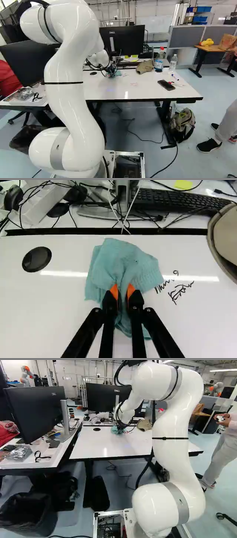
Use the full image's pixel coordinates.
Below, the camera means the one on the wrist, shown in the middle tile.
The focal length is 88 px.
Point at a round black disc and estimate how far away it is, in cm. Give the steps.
Pixel: (36, 259)
Edge pixels: (22, 266), (51, 252)
Span in the image = sqrt((51 - 22)^2 + (266 - 252)^2) = 32 px
Actual span: about 9.4 cm
Distance from the camera = focal length * actual span / span in the image = 88 * 9.4 / 32 = 25.9 cm
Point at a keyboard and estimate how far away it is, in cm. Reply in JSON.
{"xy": [174, 201], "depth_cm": 30.8}
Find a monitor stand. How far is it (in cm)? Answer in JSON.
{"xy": [123, 191], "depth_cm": 25.9}
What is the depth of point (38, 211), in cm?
30.1
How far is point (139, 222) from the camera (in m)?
0.315
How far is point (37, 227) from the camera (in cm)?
31.0
